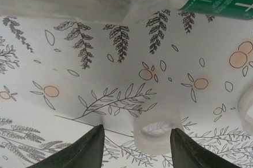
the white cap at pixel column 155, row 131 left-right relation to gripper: right
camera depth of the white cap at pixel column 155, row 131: 153 millimetres
